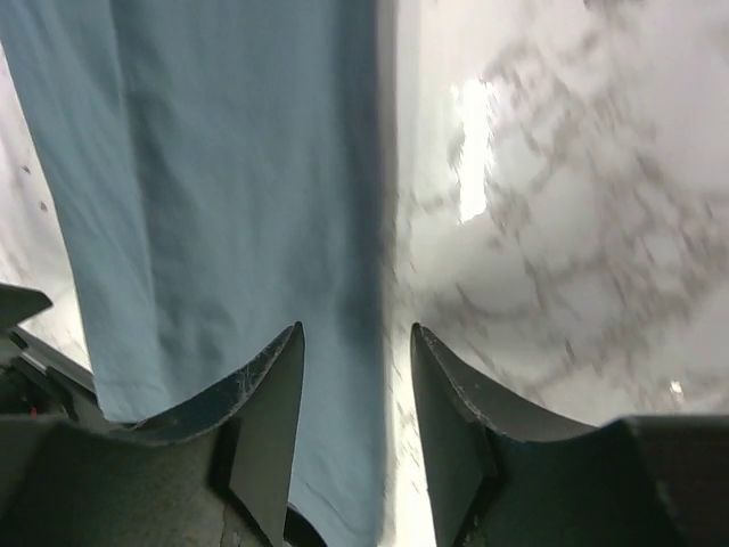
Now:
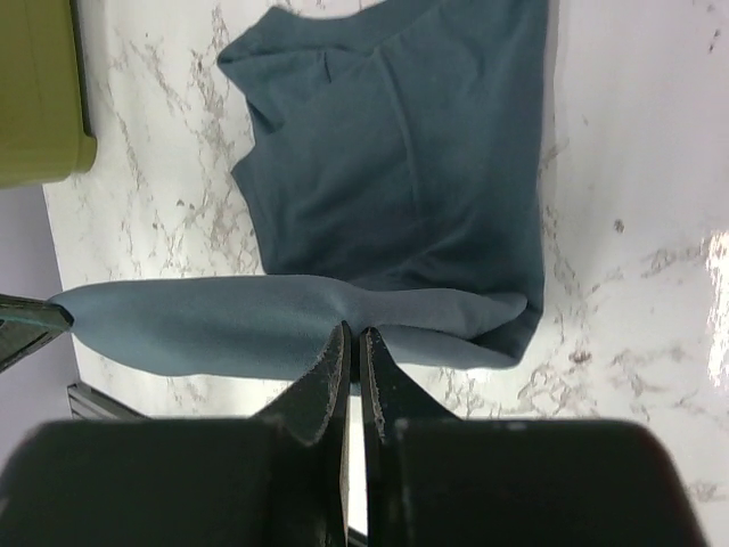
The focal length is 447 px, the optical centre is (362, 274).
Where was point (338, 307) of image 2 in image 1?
moved
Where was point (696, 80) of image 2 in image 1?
out of view
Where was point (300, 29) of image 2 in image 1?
out of view
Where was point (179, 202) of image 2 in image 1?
out of view
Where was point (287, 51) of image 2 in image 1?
out of view
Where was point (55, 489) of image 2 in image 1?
on the gripper
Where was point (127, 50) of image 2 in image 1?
out of view
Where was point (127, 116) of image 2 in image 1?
out of view
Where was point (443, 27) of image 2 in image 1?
out of view
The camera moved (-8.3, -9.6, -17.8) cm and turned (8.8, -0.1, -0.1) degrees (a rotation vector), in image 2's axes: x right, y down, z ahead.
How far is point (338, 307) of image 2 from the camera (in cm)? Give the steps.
Match in image 1: it moved, so can't triangulate
Depth by eye ≈ 15.7 cm
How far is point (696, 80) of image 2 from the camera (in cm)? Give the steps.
Match in image 1: out of view, so can't triangulate
Depth by eye ≈ 21.7 cm
